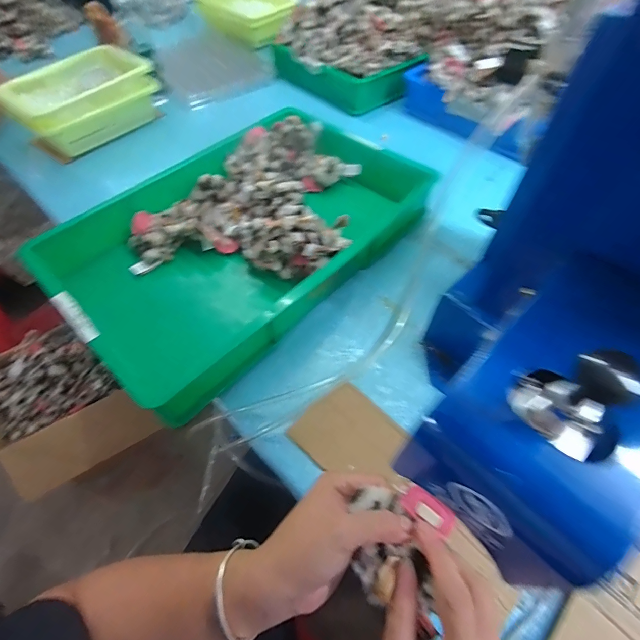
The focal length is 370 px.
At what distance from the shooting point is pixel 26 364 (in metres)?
0.968

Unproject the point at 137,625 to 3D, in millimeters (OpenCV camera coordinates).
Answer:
(-158, 261, 322)

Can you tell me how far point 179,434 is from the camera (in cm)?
117.0

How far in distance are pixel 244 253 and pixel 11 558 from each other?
3.769 ft

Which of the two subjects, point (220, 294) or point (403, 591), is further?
point (220, 294)

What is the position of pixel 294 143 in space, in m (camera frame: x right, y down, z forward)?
(-0.053, -0.356, 0.734)

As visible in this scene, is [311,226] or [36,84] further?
[36,84]

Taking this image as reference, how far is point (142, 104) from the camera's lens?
830mm

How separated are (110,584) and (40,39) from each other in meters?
1.681

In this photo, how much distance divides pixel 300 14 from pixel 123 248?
0.767 meters

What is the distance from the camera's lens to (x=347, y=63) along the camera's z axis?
2.815 ft

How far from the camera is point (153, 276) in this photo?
0.594m

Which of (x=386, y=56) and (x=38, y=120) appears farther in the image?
(x=386, y=56)

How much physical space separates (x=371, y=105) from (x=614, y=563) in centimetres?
98.7

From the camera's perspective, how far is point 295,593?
0.275m

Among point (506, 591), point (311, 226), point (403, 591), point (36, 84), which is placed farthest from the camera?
point (36, 84)

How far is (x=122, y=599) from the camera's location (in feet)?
1.105

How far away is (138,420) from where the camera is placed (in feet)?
3.099

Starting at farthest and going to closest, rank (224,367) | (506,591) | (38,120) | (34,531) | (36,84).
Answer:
(34,531) > (36,84) > (38,120) > (224,367) > (506,591)

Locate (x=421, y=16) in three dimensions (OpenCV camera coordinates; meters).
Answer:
(0.241, -0.726, 0.872)

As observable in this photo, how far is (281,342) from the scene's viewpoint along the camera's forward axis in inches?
20.61

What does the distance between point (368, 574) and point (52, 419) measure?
94.5cm

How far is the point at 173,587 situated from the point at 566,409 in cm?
37.3
